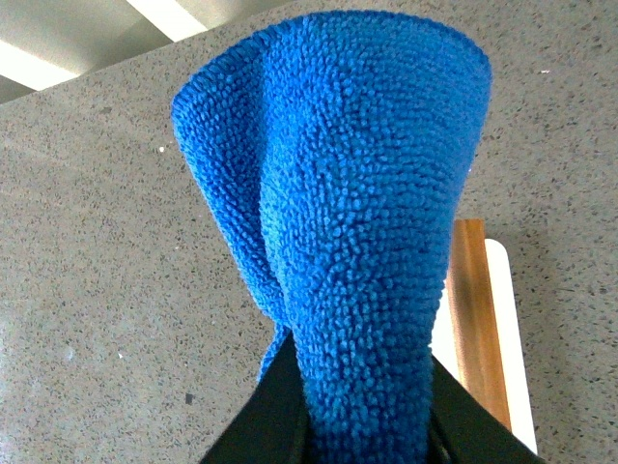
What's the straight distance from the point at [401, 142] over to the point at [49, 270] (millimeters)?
approx. 367 millimeters

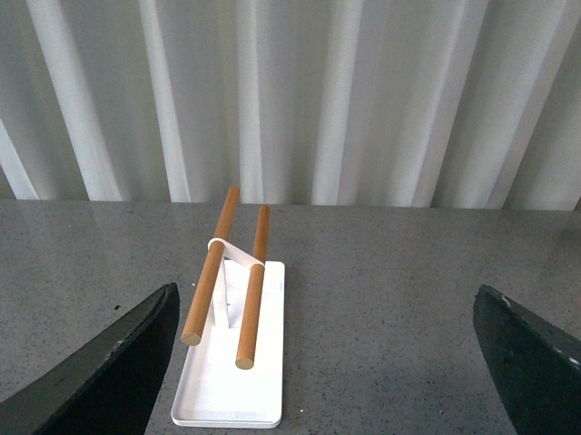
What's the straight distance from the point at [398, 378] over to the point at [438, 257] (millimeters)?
approx. 260 millimeters

